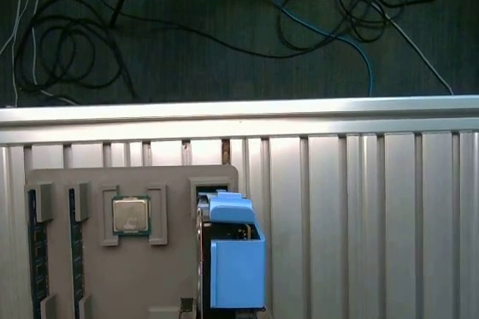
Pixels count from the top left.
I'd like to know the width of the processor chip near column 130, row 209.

The processor chip near column 130, row 209 has a width of 3.4 centimetres.

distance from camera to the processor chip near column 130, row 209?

The processor chip near column 130, row 209 sits 32.2 centimetres from the camera.

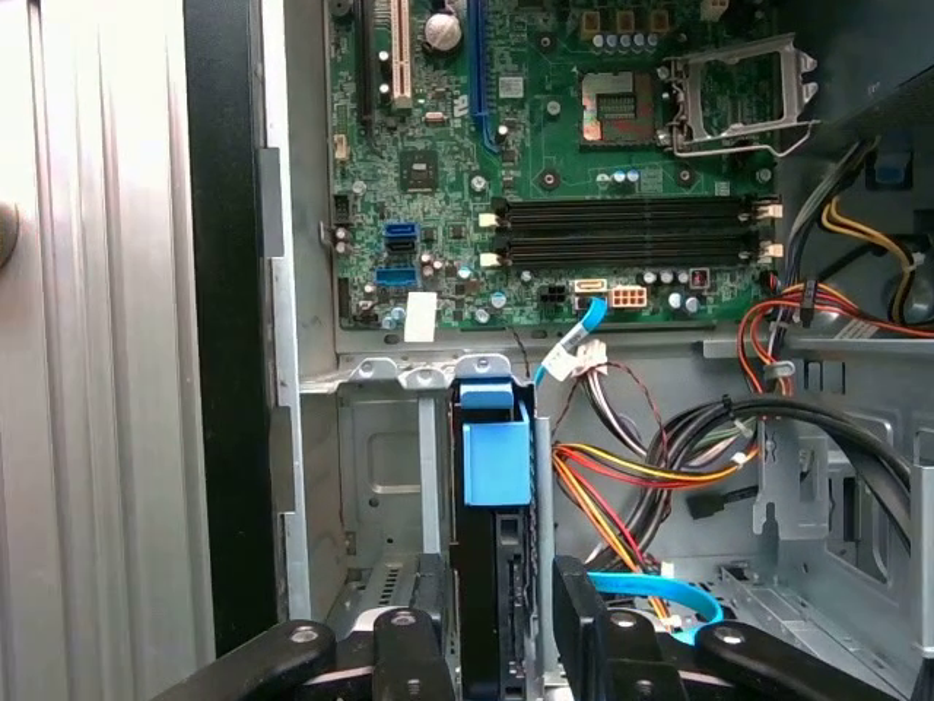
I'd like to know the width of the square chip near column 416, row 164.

The square chip near column 416, row 164 has a width of 2.0 centimetres.

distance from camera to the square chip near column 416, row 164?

The square chip near column 416, row 164 sits 31.4 centimetres from the camera.

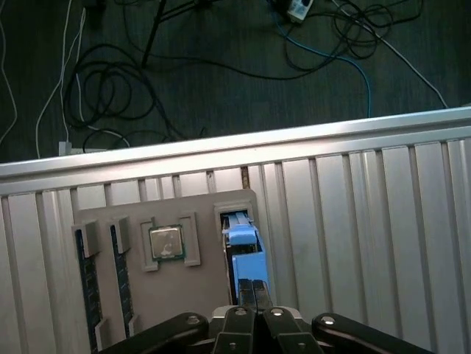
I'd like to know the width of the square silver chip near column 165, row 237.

The square silver chip near column 165, row 237 has a width of 3.3 centimetres.

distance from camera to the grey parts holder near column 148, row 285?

The grey parts holder near column 148, row 285 sits 33.1 centimetres from the camera.

